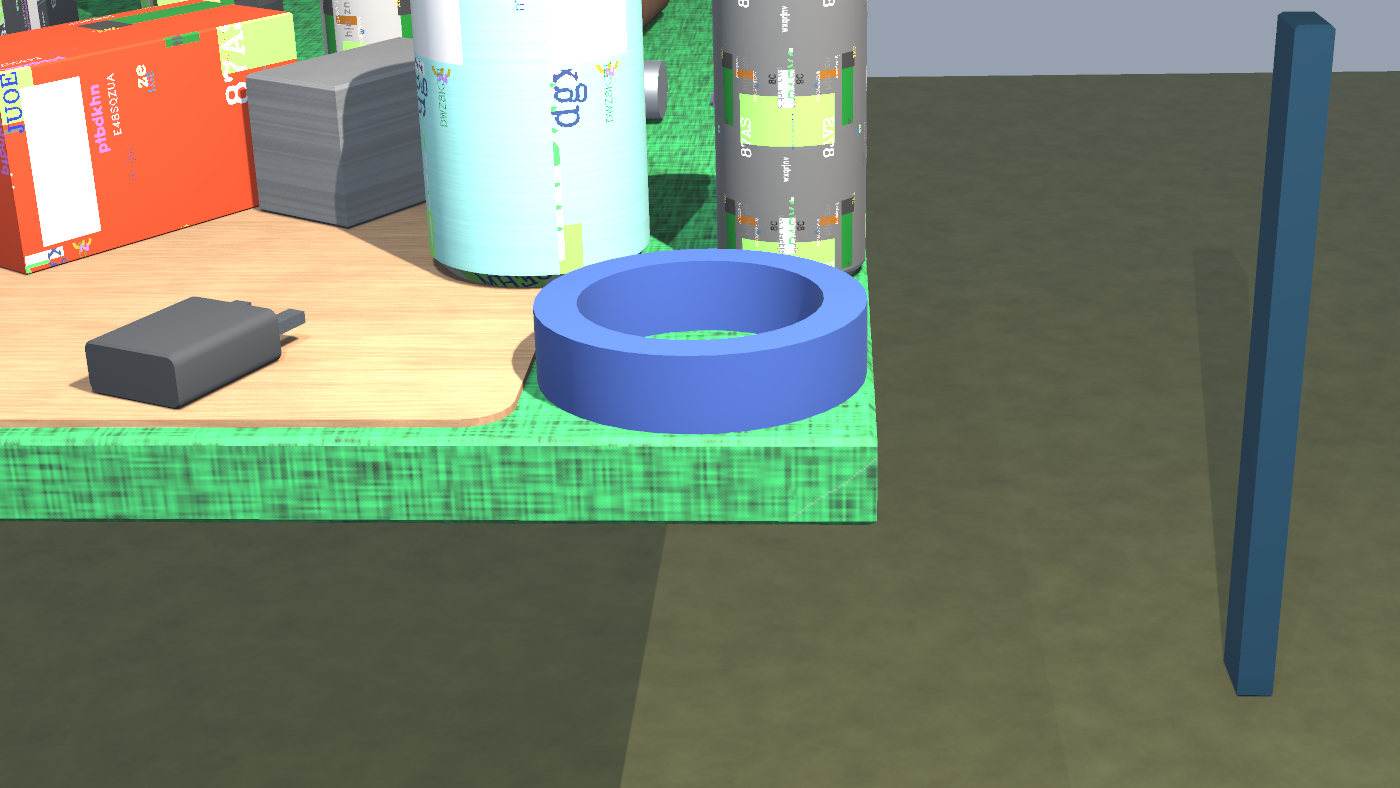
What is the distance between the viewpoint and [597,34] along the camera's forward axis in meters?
0.65

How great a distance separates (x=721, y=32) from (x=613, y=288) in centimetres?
10.1

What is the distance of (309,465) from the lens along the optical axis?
563mm

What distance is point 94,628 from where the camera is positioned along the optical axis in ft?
7.93

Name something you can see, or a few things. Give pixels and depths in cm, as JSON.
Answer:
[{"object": "charger", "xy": [186, 350], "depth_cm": 57.6}]

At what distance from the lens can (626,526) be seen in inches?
104.56

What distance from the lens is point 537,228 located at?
2.179ft

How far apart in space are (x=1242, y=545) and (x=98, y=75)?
1.69 m

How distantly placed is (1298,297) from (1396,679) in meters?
0.51

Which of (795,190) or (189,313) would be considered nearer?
(189,313)

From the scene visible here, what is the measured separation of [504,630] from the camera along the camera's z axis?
2386 mm

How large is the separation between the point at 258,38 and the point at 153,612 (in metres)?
1.81

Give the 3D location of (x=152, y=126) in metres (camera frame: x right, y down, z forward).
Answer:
(-0.208, -0.101, 0.735)

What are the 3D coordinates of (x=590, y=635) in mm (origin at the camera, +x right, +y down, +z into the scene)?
(-134, 295, 2368)

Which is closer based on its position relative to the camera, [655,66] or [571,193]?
[571,193]

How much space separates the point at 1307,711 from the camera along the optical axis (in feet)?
7.09

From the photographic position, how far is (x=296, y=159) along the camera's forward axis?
0.75m

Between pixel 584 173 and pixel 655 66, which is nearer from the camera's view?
pixel 584 173
